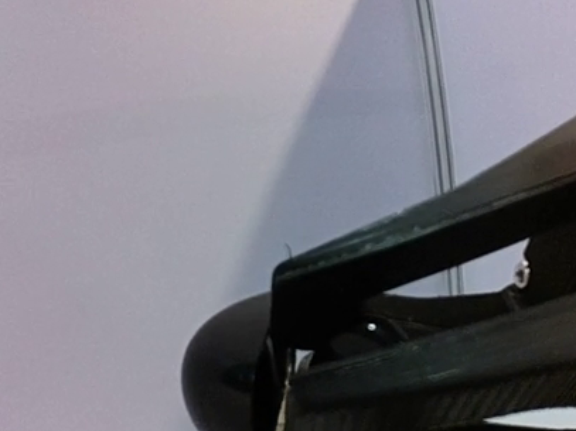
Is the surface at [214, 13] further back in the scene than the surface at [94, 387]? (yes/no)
yes
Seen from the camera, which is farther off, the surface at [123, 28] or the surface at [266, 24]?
the surface at [266, 24]
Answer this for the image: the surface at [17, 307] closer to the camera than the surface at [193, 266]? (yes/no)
yes
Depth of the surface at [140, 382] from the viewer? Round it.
22 inches
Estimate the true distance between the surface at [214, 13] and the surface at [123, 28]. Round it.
5 inches
